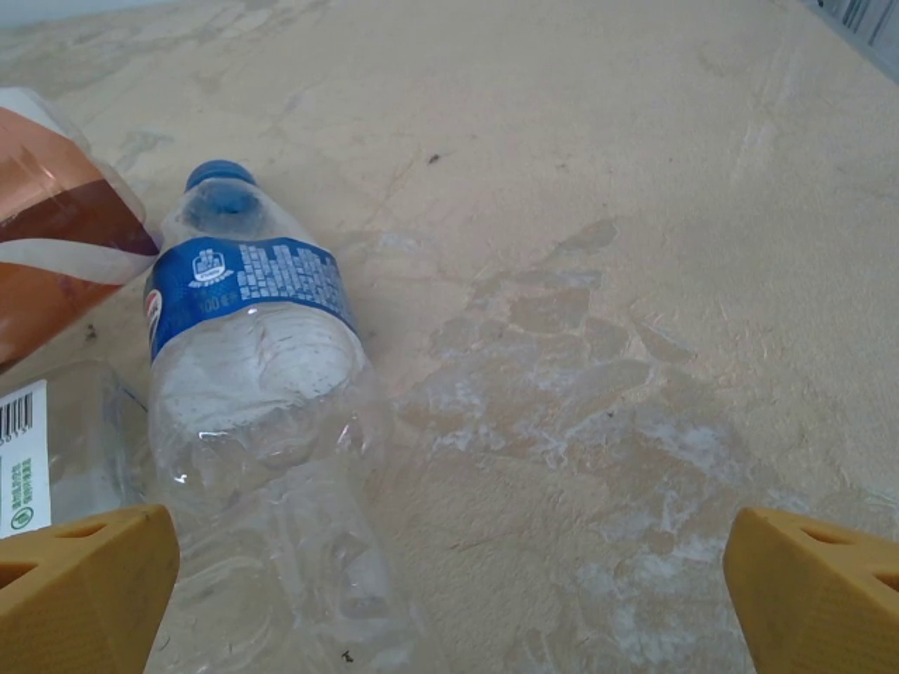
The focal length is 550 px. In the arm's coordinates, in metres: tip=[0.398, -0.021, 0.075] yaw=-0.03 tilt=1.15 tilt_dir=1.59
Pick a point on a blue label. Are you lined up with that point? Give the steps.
Blue label: at (204, 280)
Where the gripper would land if lowered straight down: (473, 616)
Gap right in the image: about -0.073 m
Gap up in the image: about 0.079 m
Image right, in the arm's axes = (cos(yaw), sin(yaw)) = (cos(-0.03), sin(-0.03)) = (1.000, -0.030)
Image up, in the arm's axes = (-sin(yaw), cos(yaw)) = (0.030, 1.000)
Move = gap right * image right + gap up * image up = -0.073 * (1.000, -0.030) + 0.079 * (0.030, 1.000) = (-0.071, 0.081) m
Target = tip + move = (0.398, -0.021) + (-0.071, 0.081) = (0.327, 0.060) m
Distance to move = sqrt((-0.071)^2 + 0.081^2) = 0.108 m
Lined up (within 0.02 m)? 0.108 >= 0.02, so no
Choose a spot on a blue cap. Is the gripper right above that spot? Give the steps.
Blue cap: at (219, 167)
Where the gripper would land if lowered straight down: (473, 616)
Gap right in the image: about -0.098 m
Gap up in the image: about 0.159 m
Image right, in the arm's axes = (cos(yaw), sin(yaw)) = (cos(-0.03), sin(-0.03)) = (1.000, -0.030)
Image up, in the arm's axes = (-sin(yaw), cos(yaw)) = (0.030, 1.000)
Move = gap right * image right + gap up * image up = -0.098 * (1.000, -0.030) + 0.159 * (0.030, 1.000) = (-0.093, 0.162) m
Target = tip + move = (0.398, -0.021) + (-0.093, 0.162) = (0.305, 0.141) m
Distance to move = sqrt((-0.093)^2 + 0.162^2) = 0.187 m
Lined up (within 0.02 m)? 0.187 >= 0.02, so no
